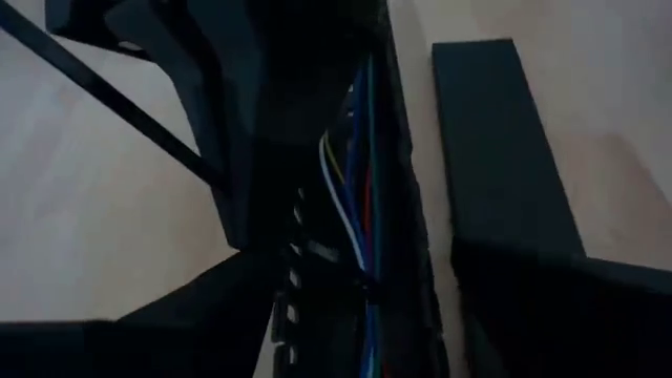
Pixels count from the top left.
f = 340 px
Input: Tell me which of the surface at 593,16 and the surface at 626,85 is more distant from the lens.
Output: the surface at 593,16
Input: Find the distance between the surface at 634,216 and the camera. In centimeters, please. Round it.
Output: around 15 centimeters
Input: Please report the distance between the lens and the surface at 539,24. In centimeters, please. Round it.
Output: around 23 centimeters
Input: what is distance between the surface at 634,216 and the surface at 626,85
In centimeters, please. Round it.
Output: around 9 centimeters
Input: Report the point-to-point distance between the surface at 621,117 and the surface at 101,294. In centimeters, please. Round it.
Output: around 28 centimeters
